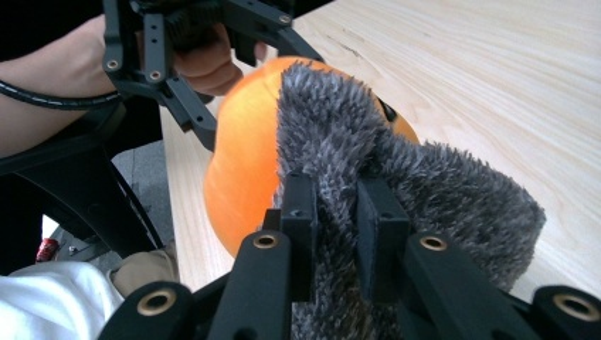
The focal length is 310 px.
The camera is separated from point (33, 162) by 35.5 cm.
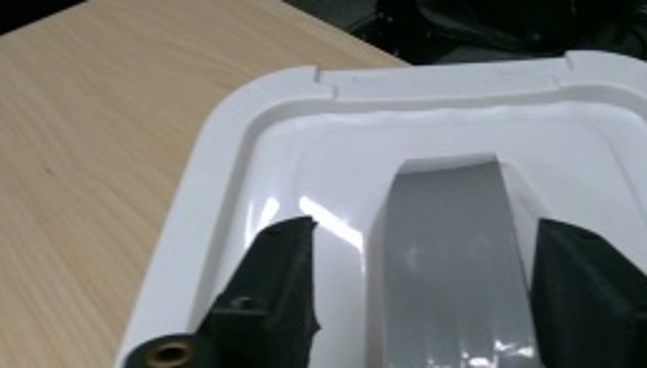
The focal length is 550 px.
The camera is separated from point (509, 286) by 8.2 cm.
